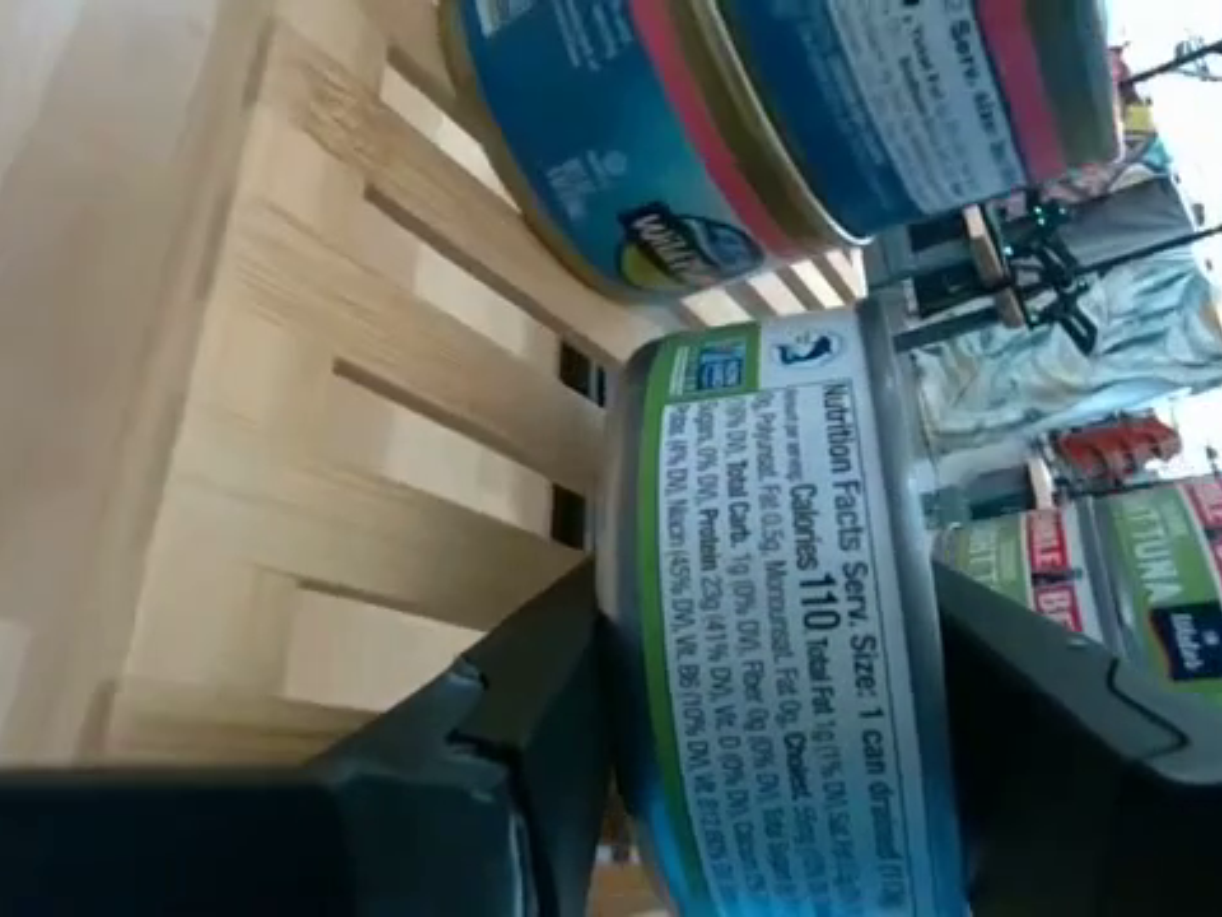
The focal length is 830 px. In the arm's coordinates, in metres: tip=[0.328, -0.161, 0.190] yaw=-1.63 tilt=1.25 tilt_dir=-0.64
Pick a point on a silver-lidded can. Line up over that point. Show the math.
Silver-lidded can: pixel (790, 599)
Where the gripper would land: (8, 760)
Gap right in the picture ≈ -0.023 m (measured parallel to the ground, though from here the point appears right of the landing spot)
Gap up in the picture ≈ -0.011 m (measured parallel to the ground, though from here the point appears above the landing spot)
Picture right, in the arm's axes = (cos(yaw), sin(yaw)) = (cos(-1.63), sin(-1.63)) = (-0.059, -0.998)
Picture up, in the arm's axes = (-sin(yaw), cos(yaw)) = (0.998, -0.059)
Move = gap right · picture right + gap up · picture up = -0.023 · (-0.059, -0.998) + (-0.011) · (0.998, -0.059) = (-0.010, 0.024) m
Target = tip + move = (0.328, -0.161) + (-0.010, 0.024) = (0.318, -0.137) m
Length of the move = √((-0.010)² + 0.024²) = 0.026 m
Lined up before the move (within 0.02 m)? 0.026 ≥ 0.02, so no
